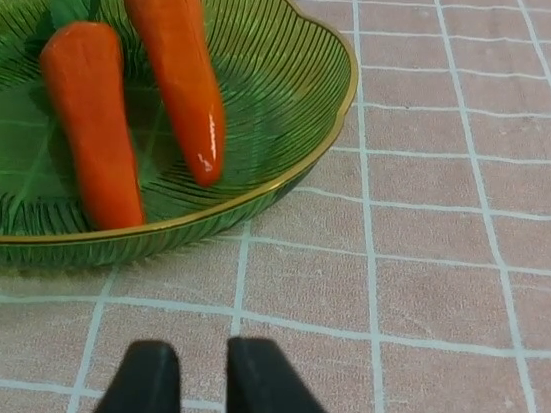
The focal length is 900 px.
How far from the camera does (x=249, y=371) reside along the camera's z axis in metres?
0.105

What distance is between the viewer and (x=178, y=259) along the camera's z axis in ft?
1.130

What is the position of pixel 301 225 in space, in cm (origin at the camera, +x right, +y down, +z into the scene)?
(1.0, 0.8, 36.8)

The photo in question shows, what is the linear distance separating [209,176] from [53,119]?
0.291ft

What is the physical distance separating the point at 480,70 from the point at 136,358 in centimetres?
40.1

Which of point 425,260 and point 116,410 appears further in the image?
point 425,260

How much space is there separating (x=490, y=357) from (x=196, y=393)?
0.102 metres

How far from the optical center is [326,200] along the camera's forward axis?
384 mm

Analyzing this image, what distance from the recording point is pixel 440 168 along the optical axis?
16.08 inches

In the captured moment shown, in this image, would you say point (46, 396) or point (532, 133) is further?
point (532, 133)

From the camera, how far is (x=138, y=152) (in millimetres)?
404

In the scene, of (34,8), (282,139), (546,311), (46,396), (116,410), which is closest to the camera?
(116,410)

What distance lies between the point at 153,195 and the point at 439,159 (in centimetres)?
12.9

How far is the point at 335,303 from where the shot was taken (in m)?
0.336

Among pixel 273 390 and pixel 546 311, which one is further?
pixel 546 311

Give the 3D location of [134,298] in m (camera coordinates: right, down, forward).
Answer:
(-0.051, 0.034, 0.327)

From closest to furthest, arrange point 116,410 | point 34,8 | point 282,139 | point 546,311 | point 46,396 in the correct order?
1. point 116,410
2. point 46,396
3. point 546,311
4. point 282,139
5. point 34,8

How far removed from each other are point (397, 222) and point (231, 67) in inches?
5.09

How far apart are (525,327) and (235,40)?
20.9 centimetres

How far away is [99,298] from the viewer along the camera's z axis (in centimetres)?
32.6

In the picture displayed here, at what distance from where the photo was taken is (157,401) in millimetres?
97

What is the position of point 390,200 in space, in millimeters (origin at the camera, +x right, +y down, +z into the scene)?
(48, -3, 389)

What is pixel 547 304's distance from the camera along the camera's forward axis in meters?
0.344
